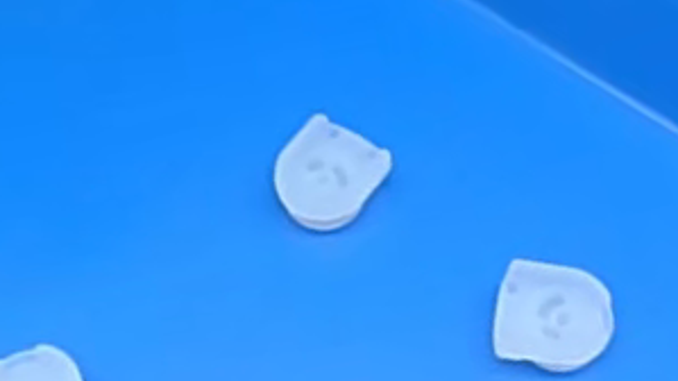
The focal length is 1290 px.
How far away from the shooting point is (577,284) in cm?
21.0

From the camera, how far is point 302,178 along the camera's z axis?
22.4cm

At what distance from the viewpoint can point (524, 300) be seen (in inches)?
8.25

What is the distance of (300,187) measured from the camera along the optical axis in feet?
0.73

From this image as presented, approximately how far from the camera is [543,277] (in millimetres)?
211

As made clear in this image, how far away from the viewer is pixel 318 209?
0.22 meters

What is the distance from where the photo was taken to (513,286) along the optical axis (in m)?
0.21

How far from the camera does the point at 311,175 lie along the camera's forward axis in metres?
0.22

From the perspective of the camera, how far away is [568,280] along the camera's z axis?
21.0 centimetres
